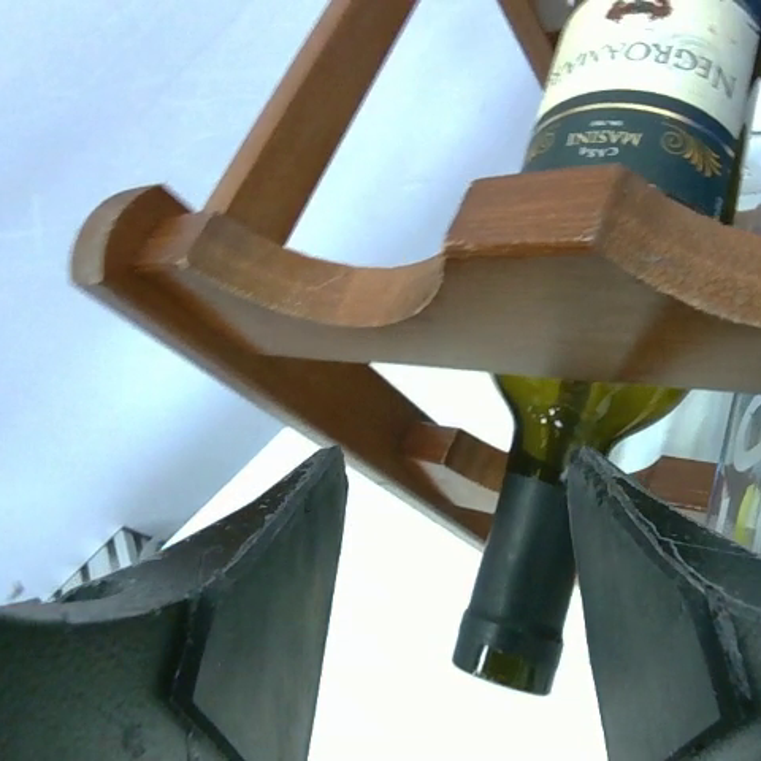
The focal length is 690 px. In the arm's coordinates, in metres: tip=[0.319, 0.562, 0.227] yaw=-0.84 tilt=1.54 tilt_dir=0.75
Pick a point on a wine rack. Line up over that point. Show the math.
Wine rack: at (631, 292)
Spot straight below the gripper: (539, 540)
Offset right in the image ~ 0.051 m
Offset up in the image ~ -0.013 m, after correcting for the viewing angle (in raw pixels, the point is above the landing spot)
Image right, in the arm's axes = (cos(yaw), sin(yaw)) = (cos(-0.84), sin(-0.84)) = (0.667, -0.745)
Image up, in the arm's axes = (-sin(yaw), cos(yaw)) = (0.745, 0.667)
Move = offset right * image right + offset up * image up = 0.051 * (0.667, -0.745) + (-0.013) * (0.745, 0.667) = (0.024, -0.047) m
Goal = tip + move = (0.319, 0.562) + (0.024, -0.047) = (0.343, 0.515) m
Distance to move = sqrt(0.024**2 + (-0.047)**2) = 0.053 m
Lined up already (within 0.02 m)? 0.053 >= 0.02, so no
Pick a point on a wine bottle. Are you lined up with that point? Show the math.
Wine bottle: at (646, 103)
Spot straight below the gripper: (539, 540)
Offset right in the image ~ 0.057 m
Offset up in the image ~ 0.103 m
Image right, in the arm's axes = (cos(yaw), sin(yaw)) = (cos(-0.84), sin(-0.84)) = (0.667, -0.745)
Image up, in the arm's axes = (-sin(yaw), cos(yaw)) = (0.745, 0.667)
Move = offset right * image right + offset up * image up = 0.057 * (0.667, -0.745) + 0.103 * (0.745, 0.667) = (0.115, 0.026) m
Goal = tip + move = (0.319, 0.562) + (0.115, 0.026) = (0.434, 0.588) m
Distance to move = sqrt(0.115**2 + 0.026**2) = 0.118 m
Lined up (within 0.02 m)? 0.118 >= 0.02, so no
